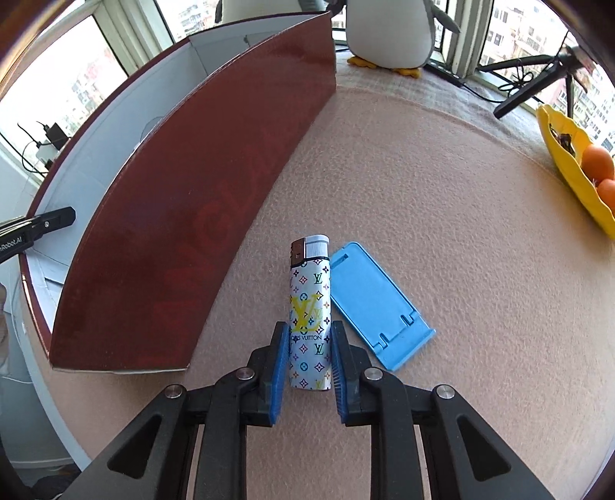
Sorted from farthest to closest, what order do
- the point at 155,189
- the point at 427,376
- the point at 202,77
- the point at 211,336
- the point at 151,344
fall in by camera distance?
1. the point at 202,77
2. the point at 211,336
3. the point at 427,376
4. the point at 151,344
5. the point at 155,189

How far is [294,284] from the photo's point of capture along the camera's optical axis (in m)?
0.126

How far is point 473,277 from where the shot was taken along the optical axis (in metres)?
0.136

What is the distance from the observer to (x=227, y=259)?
0.496 ft

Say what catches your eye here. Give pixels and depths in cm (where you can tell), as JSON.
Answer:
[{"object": "black tripod", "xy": [538, 81]}, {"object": "white patterned lighter", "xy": [310, 319], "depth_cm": 11.6}, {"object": "blue phone stand", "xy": [379, 304], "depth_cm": 13.5}]

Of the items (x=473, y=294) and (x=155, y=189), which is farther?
(x=473, y=294)

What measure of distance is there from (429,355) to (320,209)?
0.122m

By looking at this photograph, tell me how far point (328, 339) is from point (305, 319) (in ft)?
0.049

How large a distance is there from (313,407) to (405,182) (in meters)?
0.170

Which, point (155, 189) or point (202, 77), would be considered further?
point (202, 77)

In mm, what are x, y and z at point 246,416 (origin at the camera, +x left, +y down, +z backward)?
(20, 48, -63)

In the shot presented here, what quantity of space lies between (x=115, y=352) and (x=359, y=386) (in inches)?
4.08

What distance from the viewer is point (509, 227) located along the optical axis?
144mm

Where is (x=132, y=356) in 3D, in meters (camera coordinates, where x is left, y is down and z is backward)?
(0.085, 0.043, -0.086)

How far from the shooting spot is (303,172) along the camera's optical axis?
17.8 centimetres

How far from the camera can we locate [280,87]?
0.412ft

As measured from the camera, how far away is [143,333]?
0.301ft

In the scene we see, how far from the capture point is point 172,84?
19.0 cm
